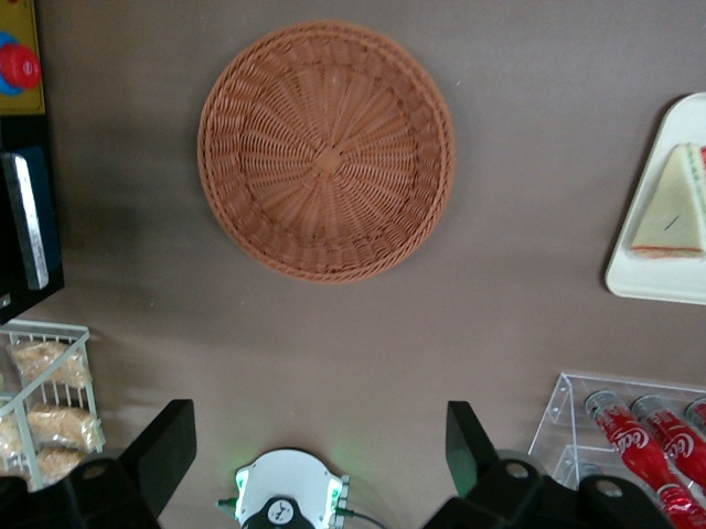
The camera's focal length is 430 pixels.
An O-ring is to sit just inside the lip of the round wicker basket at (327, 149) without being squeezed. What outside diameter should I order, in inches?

11 inches

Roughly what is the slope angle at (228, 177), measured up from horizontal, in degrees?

54 deg

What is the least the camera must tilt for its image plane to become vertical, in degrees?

67 deg

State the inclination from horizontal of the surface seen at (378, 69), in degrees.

60 deg

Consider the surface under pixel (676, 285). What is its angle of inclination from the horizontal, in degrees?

3 deg

